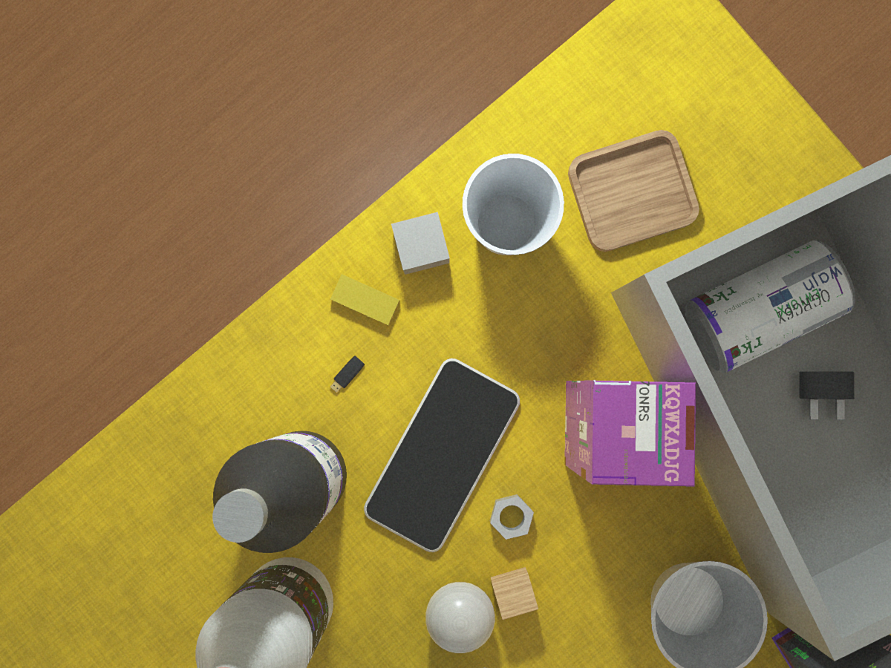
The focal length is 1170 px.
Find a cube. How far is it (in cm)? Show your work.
Position in the image: (421, 243)
Edges: (414, 218), (427, 268)
Span in pixels = √((427 − 414)² + (268 − 218)²) = 52 px
True span ≈ 4.2 cm
Depth = focal length × true span ÷ span in pixels = 1170 × 4.2 ÷ 52 = 94.5 cm
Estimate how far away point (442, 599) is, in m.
0.940
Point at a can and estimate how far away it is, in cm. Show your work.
Position in the image: (770, 306)
Edges: (753, 269), (788, 341)
Span in pixels = √((788 − 753)² + (341 − 269)²) = 80 px
True span ≈ 6.4 cm
Depth = focal length × true span ÷ span in pixels = 1170 × 6.4 ÷ 80 = 93.6 cm
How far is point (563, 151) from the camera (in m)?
1.000
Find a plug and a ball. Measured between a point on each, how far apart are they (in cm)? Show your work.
Plug: at (347, 373), depth ≈ 98.7 cm
Ball: at (459, 617), depth ≈ 92.9 cm
Difference in the image plane ≈ 21.4 cm
Depth difference = 98.7 − 92.9 = 5.8 cm
Distance = √(difference in the image plane² + depth difference²) = √(21.4² + 5.8²) = 22.2 cm
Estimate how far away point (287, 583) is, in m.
0.877
